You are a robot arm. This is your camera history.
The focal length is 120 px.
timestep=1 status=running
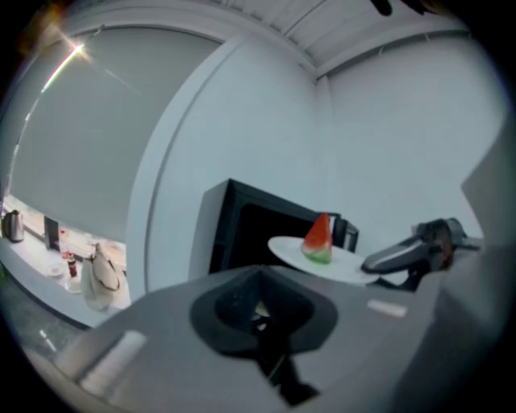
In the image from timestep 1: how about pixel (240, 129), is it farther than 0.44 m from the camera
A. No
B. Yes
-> B
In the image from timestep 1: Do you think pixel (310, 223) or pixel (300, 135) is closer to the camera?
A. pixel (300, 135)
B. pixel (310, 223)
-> B
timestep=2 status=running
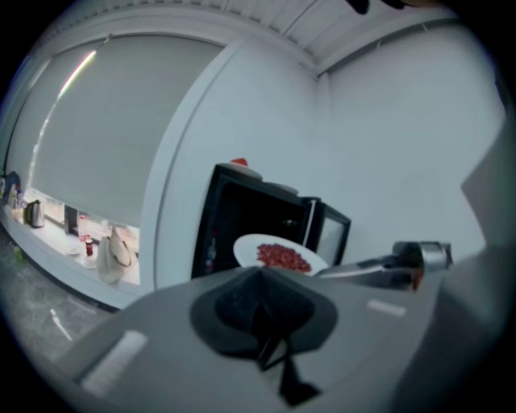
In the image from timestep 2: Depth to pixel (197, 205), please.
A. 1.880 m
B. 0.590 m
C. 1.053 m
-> B
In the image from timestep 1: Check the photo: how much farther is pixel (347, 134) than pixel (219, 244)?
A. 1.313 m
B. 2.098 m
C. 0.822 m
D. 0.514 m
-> D
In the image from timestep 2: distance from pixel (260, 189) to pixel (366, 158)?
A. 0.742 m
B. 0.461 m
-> A
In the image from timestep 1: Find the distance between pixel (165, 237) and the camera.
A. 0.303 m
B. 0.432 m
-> B
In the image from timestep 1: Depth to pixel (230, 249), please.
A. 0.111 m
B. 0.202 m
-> B
